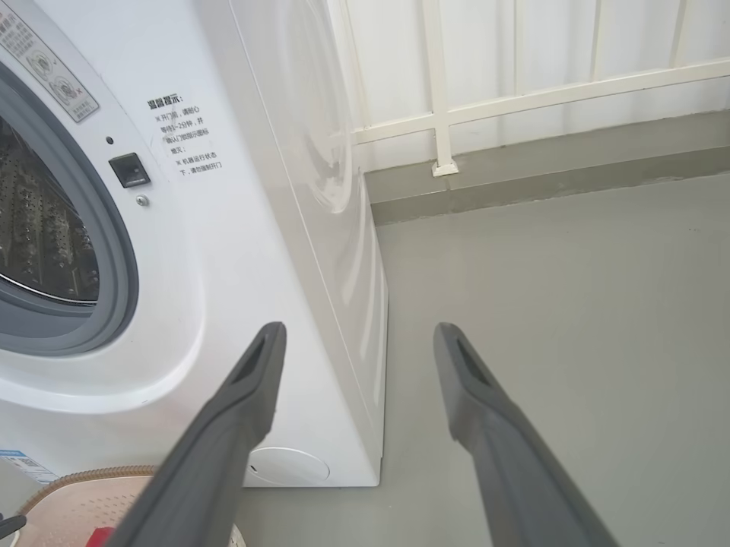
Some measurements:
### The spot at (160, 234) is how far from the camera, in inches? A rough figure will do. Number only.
10

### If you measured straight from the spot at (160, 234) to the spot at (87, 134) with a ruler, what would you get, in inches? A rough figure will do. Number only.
3

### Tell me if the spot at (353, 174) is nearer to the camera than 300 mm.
No.

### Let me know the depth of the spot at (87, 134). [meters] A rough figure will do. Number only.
0.22

